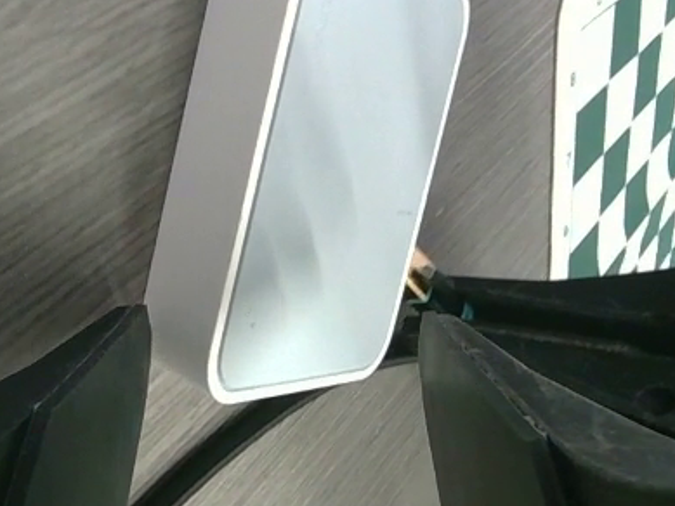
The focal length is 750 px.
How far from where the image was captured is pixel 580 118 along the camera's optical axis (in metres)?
0.334

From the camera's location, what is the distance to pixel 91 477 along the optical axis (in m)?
0.104

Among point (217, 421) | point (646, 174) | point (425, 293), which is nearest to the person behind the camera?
point (217, 421)

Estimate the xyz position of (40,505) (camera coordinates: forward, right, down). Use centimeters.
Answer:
(8.4, -3.4, 2.8)

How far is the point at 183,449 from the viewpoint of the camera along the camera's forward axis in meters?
0.182

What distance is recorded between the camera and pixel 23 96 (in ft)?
0.407

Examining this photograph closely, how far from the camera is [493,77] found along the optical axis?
0.260 meters

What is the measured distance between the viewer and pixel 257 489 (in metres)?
0.212

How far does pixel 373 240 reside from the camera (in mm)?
181

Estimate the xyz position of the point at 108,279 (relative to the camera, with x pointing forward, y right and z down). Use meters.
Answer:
(0.150, -0.046, 0.005)

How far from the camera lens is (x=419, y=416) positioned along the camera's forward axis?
11.21 inches

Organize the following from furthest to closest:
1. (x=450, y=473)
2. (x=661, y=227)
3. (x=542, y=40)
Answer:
(x=661, y=227), (x=542, y=40), (x=450, y=473)

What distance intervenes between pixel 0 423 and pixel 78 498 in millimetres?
20

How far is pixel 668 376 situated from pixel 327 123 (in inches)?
4.48

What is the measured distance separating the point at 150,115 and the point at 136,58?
0.012 meters

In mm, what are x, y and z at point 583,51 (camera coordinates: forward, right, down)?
(317, 103, -85)

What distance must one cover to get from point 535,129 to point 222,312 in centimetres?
19.5

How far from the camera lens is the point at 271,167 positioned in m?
0.145

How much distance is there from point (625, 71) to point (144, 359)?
0.306 meters

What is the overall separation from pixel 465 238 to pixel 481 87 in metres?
0.055

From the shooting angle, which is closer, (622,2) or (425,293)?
(425,293)

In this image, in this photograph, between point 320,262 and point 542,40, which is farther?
point 542,40

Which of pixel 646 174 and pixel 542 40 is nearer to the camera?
pixel 542 40
